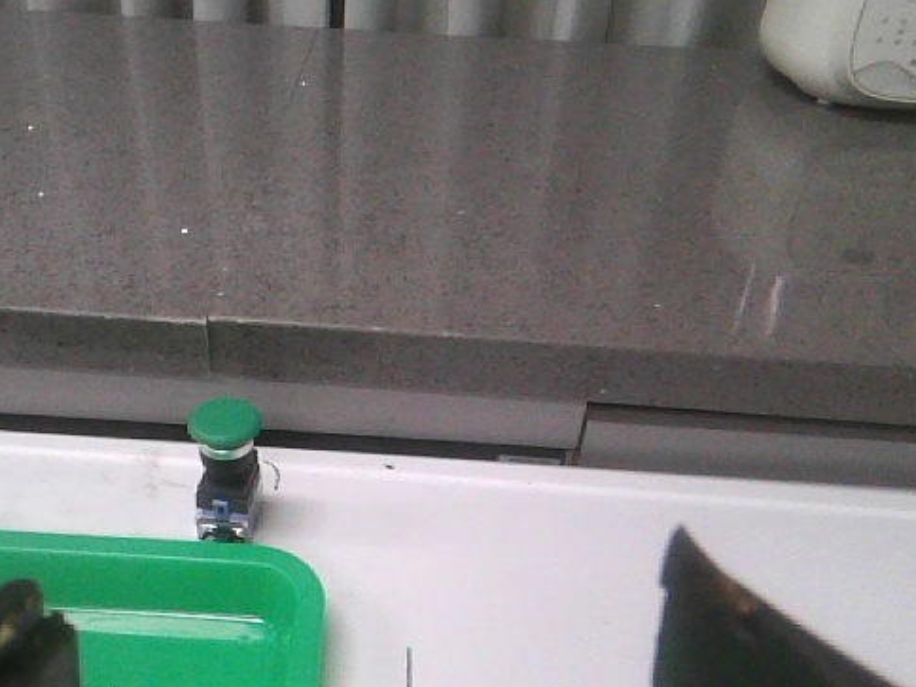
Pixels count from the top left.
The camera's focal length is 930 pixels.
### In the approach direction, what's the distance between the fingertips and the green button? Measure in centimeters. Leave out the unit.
35

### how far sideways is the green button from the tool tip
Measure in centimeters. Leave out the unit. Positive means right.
-7

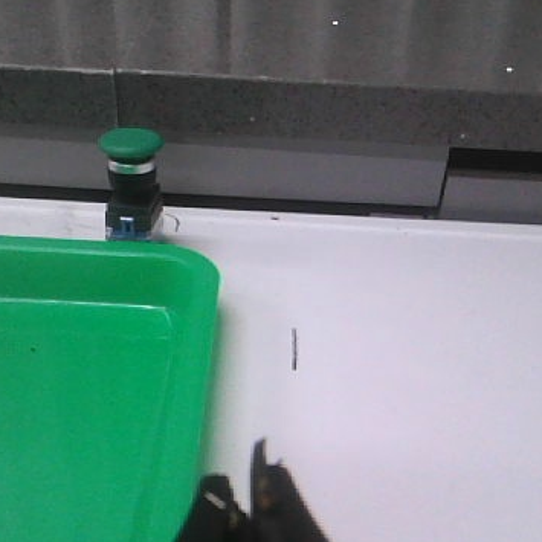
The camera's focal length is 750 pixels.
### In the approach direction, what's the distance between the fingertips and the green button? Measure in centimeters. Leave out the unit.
35

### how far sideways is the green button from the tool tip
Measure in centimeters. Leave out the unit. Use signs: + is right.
-7

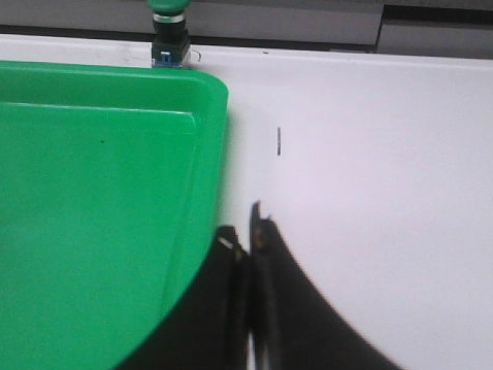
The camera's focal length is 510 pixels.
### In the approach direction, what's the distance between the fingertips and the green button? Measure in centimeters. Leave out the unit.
35

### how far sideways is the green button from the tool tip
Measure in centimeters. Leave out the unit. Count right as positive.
-7

